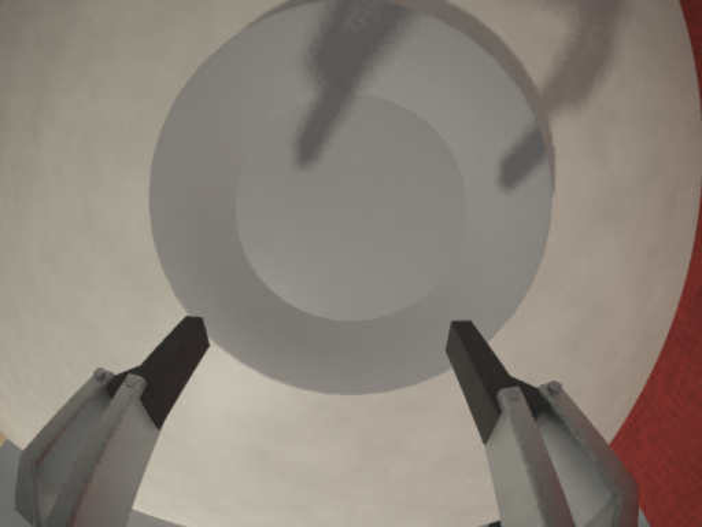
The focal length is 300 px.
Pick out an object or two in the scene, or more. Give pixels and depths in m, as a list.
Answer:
- plate (348, 195): 0.154 m

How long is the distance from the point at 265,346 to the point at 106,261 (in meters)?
0.140

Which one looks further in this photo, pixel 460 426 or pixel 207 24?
pixel 460 426

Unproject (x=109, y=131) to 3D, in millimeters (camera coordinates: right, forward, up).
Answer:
(-160, 138, 88)

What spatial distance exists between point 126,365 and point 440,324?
266 mm

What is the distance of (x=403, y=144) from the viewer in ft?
0.476

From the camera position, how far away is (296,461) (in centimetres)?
24.6

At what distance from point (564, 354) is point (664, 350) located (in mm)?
371

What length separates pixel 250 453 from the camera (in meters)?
0.243

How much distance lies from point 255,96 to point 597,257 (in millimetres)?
252

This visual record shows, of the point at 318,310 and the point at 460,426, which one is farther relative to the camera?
the point at 460,426

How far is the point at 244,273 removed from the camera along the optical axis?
0.550 feet

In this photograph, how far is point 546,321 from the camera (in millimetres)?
191

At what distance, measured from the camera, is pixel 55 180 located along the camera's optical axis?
0.477ft

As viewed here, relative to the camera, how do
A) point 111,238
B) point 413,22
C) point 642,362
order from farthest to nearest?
point 642,362 → point 111,238 → point 413,22

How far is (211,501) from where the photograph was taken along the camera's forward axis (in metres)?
0.301

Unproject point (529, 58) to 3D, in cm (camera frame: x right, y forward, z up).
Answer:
(10.8, 12.7, 12.3)

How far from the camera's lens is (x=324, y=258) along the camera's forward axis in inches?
6.57
